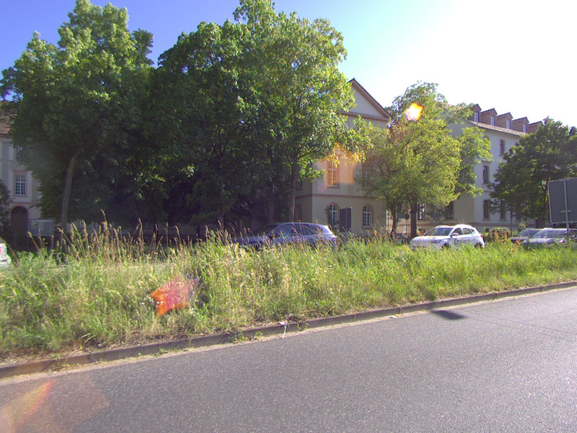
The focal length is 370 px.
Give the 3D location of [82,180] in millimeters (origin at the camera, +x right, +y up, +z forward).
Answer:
(-12669, 2107, 22133)

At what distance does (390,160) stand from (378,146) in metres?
2.11

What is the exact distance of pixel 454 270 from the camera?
8117 mm

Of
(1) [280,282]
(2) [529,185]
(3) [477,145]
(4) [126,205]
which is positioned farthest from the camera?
(3) [477,145]

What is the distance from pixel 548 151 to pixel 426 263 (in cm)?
3288

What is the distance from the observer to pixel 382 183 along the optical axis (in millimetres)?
31107

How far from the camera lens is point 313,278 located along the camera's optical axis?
244 inches

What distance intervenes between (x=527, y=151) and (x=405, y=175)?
13994 mm

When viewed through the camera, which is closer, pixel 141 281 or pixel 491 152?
pixel 141 281

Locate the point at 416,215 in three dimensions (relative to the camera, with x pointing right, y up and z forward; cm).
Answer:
(1832, 19, 5340)

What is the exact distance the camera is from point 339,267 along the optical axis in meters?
6.82

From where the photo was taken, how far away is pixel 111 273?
5.32 metres

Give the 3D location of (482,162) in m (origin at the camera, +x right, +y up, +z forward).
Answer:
(24.30, 6.48, 47.26)

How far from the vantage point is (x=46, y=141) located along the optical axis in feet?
60.0

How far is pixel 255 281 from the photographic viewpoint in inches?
236

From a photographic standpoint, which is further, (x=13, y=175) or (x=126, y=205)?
(x=13, y=175)

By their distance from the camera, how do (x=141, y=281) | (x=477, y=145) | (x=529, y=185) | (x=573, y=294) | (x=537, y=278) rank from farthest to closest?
(x=477, y=145)
(x=529, y=185)
(x=537, y=278)
(x=573, y=294)
(x=141, y=281)

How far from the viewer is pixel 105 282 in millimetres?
5187

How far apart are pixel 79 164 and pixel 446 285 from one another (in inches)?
811

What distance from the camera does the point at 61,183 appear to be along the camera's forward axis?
76.1ft

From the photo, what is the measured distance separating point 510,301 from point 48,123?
18.8 m

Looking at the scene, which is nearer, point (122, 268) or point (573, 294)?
point (122, 268)

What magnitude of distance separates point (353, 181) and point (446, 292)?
30.1 m
